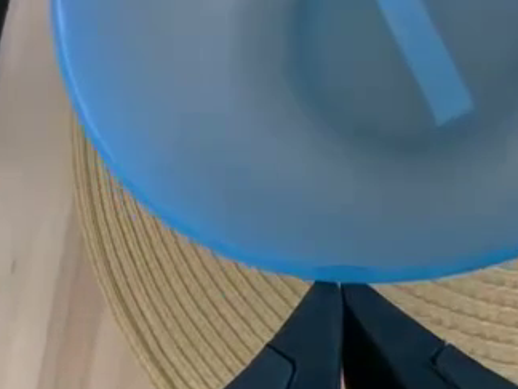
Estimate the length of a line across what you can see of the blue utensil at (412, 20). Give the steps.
Actual size: about 1.3 cm
Endpoints: (391, 31), (428, 12)
Apparent size = sqrt((428 - 391)^2 + (31 - 12)^2) = 42 px
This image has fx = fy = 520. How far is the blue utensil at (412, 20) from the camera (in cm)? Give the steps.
Distance = focal length * actual size / apparent size = 520 * 1.3 / 42 = 16.1 cm
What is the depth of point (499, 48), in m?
0.15
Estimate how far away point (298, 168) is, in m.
0.15
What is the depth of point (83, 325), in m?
0.20
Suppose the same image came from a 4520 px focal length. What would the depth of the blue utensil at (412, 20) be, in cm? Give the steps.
Distance = focal length * actual size / apparent size = 4520 * 1.3 / 42 = 139.9 cm
